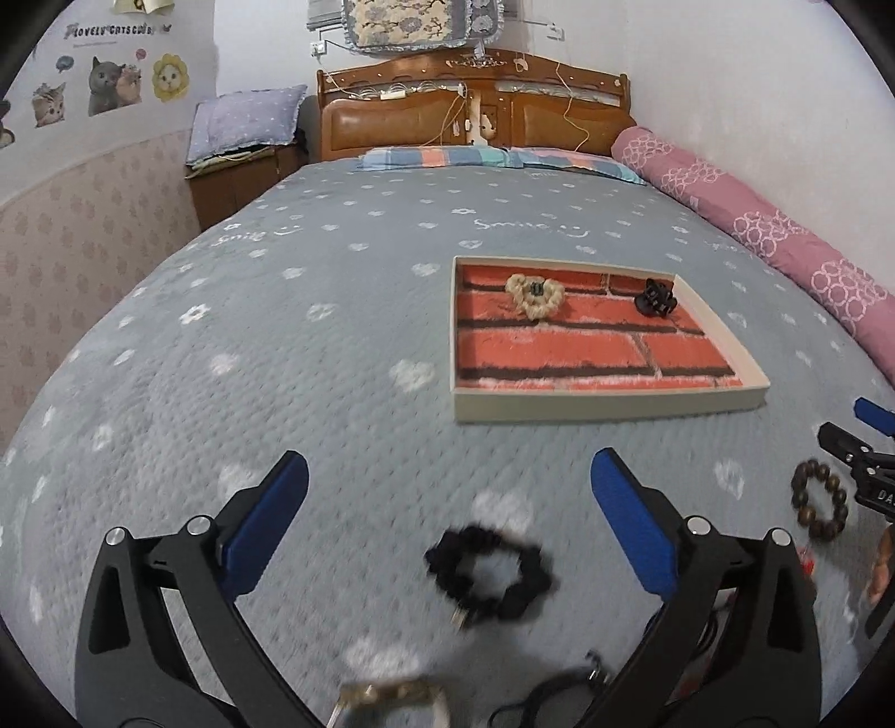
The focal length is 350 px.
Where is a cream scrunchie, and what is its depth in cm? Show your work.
Pixel: (536, 307)
Opposite edges: (512, 295), (563, 302)
Size in the image = sqrt((563 - 512)**2 + (302 - 295)**2) = 51 px
Physical size ~ 5.7 cm
Distance = focal length * physical size / size in the image = 350 * 5.7 / 51 = 39.1 cm
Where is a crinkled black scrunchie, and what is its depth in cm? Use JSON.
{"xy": [470, 542], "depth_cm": 17.6}
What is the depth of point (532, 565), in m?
0.162
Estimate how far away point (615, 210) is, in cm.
82.4
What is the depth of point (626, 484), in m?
0.087
